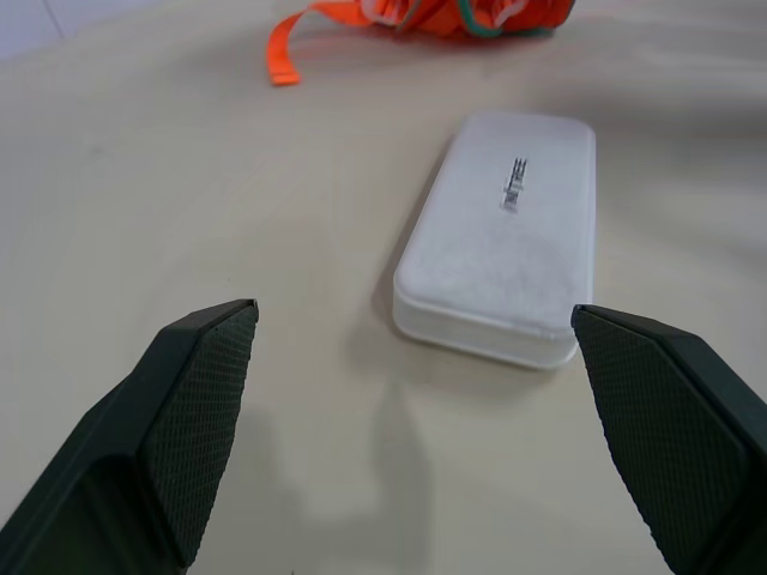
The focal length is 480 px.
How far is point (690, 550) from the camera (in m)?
0.065
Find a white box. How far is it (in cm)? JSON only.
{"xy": [503, 234], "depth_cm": 18.5}
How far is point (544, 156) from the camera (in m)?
0.224
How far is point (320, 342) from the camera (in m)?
0.188
